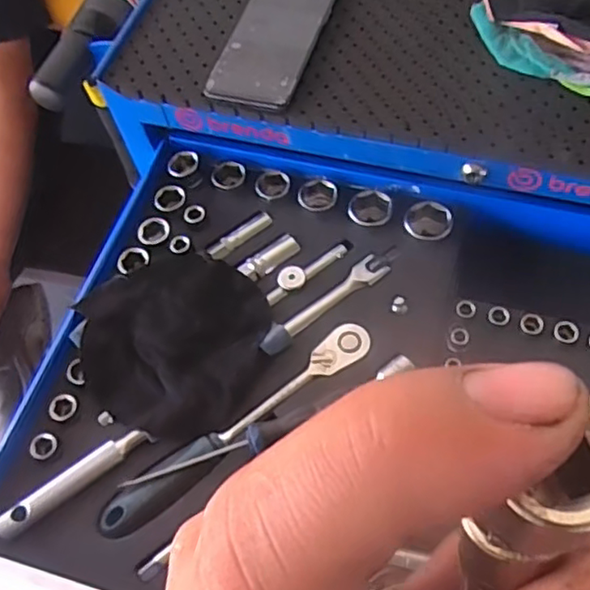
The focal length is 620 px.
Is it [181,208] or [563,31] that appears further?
[181,208]

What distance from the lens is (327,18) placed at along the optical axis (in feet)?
1.846

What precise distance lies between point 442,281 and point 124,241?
0.909 feet

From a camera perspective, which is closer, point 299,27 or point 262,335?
point 262,335

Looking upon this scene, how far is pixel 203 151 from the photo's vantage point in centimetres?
59.0

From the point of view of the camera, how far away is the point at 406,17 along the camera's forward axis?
558 mm

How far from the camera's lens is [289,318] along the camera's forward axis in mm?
515

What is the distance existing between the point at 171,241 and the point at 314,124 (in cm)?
16.0

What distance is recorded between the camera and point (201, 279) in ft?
1.764

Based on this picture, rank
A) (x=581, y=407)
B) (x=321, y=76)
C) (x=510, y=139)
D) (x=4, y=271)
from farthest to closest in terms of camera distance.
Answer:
1. (x=4, y=271)
2. (x=321, y=76)
3. (x=510, y=139)
4. (x=581, y=407)

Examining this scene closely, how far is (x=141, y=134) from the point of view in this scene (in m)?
0.590

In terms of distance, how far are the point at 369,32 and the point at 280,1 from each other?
0.087 m

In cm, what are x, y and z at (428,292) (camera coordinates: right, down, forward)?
(11.2, -0.2, 52.0)

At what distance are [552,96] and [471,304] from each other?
7.07 inches

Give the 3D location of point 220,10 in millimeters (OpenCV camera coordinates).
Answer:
(-69, -263, 590)

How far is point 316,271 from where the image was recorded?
53.4 centimetres

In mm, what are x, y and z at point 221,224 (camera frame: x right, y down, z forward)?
(-66, -63, 565)

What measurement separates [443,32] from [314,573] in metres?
0.554

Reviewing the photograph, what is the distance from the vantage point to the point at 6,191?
962 mm

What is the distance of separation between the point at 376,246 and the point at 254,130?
146mm

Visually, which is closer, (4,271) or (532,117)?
(532,117)

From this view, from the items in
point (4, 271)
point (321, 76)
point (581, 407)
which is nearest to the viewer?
point (581, 407)

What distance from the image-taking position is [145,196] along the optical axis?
56.9 centimetres
